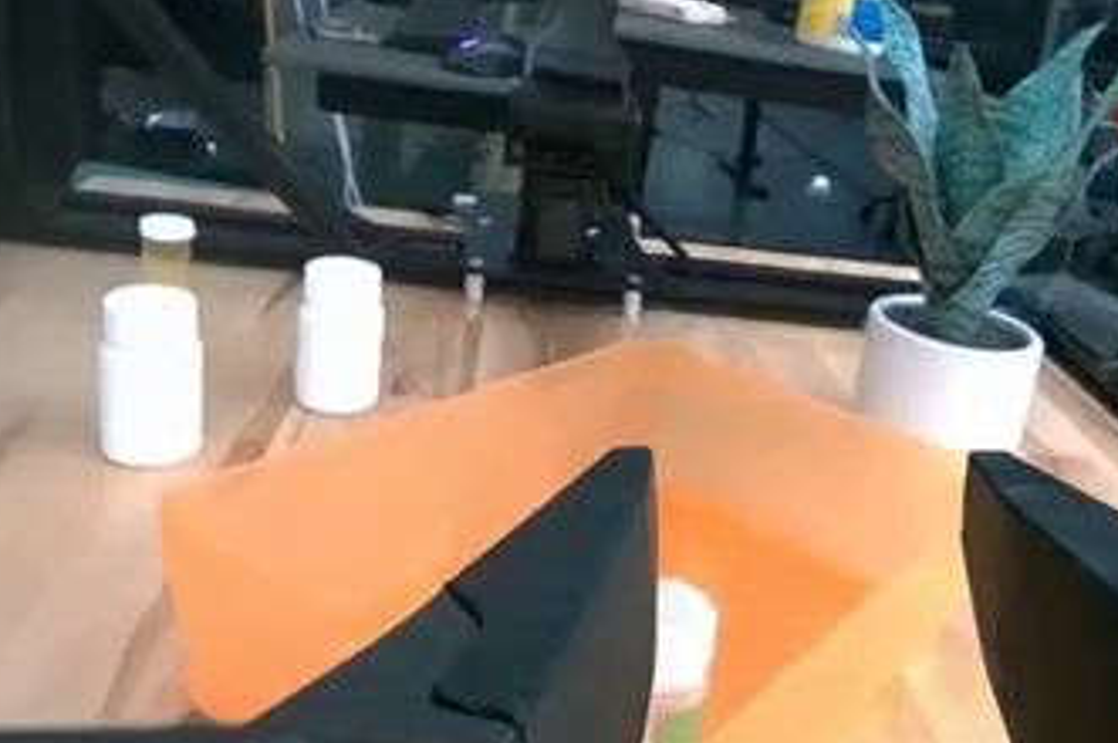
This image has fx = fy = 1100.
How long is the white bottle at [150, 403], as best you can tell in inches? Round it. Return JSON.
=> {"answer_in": 3}
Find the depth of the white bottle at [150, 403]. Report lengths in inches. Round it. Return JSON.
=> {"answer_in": 18}
